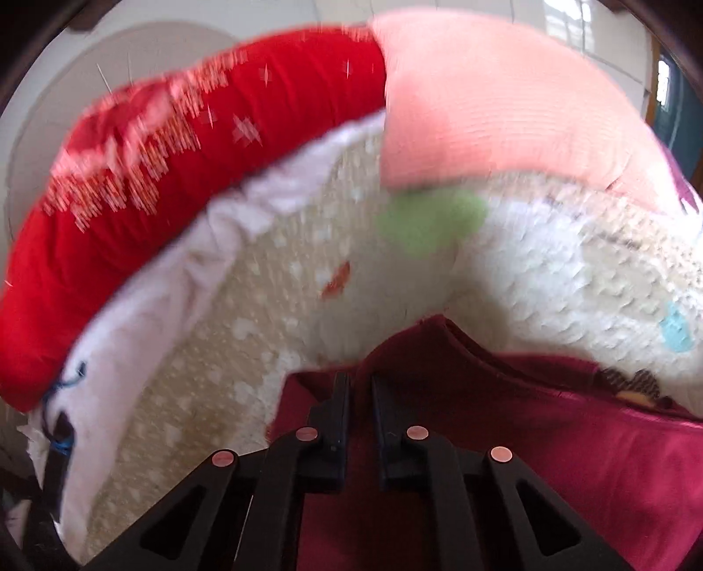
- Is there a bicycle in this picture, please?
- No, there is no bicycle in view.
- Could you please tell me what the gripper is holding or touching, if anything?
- Dark red fabric
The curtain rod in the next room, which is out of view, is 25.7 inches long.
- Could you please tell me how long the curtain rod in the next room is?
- 25.7 inches
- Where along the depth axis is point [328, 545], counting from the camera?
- Roughly 97 mm from the viewpoint.
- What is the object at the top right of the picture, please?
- A pink cushion or pillow
